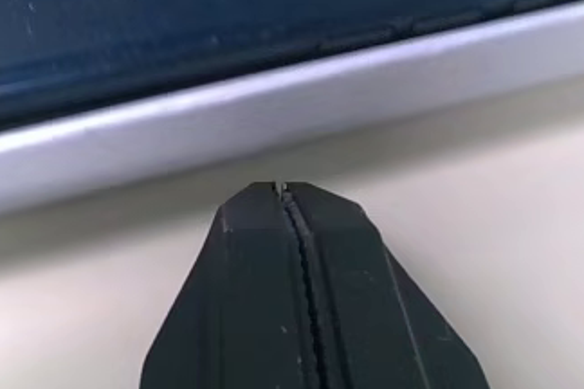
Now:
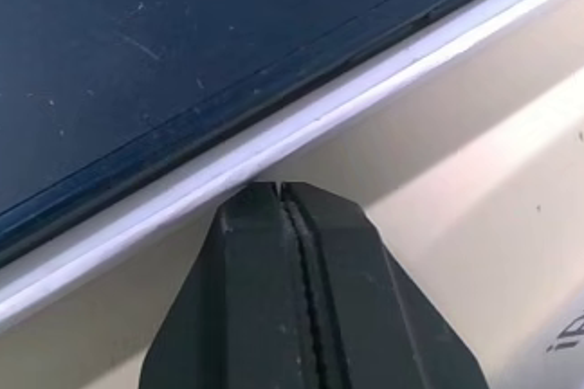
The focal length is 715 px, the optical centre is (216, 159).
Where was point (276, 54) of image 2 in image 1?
moved
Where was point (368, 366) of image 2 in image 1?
on the gripper
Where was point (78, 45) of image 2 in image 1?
moved
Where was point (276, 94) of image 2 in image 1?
moved
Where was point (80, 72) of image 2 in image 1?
moved
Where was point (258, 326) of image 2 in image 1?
on the gripper
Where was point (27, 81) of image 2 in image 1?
moved
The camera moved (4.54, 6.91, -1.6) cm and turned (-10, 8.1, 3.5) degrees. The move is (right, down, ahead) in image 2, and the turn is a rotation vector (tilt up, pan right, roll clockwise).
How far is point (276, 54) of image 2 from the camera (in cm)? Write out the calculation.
Same point in image 1: it moved, so can't triangulate
Depth by eye ≈ 9.1 cm
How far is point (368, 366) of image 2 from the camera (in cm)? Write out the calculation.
Same point in image 1: it moves with the camera, so can't triangulate
Depth by eye ≈ 6.2 cm
